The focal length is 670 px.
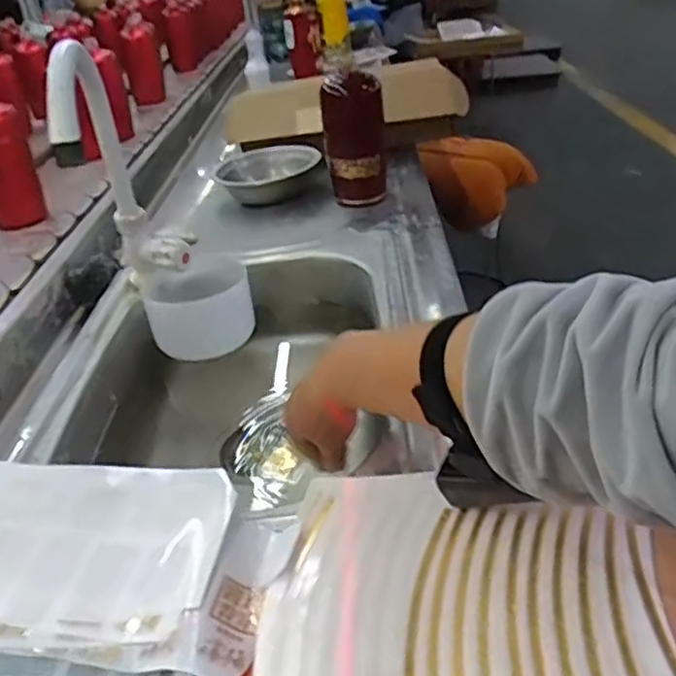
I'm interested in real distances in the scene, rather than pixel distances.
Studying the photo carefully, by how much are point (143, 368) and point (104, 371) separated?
0.260 ft

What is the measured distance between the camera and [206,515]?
1.453 ft

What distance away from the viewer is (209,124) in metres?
1.713

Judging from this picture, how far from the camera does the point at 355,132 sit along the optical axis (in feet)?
3.063

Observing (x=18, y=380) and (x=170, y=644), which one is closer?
(x=170, y=644)

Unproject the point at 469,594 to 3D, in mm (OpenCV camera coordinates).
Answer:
(76, 148, 387)

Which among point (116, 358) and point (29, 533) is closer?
point (29, 533)

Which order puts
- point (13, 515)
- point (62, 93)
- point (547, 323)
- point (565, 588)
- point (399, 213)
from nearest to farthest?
1. point (547, 323)
2. point (565, 588)
3. point (13, 515)
4. point (62, 93)
5. point (399, 213)

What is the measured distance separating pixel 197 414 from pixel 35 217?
0.434 m

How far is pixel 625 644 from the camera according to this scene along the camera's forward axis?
13.53 inches

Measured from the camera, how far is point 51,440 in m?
0.578

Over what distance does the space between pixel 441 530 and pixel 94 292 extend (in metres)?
0.587

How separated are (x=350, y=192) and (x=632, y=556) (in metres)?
0.670

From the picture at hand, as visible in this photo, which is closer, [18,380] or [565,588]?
[565,588]

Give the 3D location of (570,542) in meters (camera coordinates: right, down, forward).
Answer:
(0.137, 0.120, 0.396)

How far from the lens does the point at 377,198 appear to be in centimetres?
94.9

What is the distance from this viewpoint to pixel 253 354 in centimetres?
82.8

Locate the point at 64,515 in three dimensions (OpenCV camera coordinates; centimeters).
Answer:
(-18.8, 12.2, 46.3)

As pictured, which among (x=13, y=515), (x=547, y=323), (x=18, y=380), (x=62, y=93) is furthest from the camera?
(x=18, y=380)

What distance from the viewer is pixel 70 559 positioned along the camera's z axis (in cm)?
44.0

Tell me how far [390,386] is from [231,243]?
59.2cm

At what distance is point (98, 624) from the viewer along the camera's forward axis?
1.321 ft

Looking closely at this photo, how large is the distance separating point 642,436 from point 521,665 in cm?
16.2
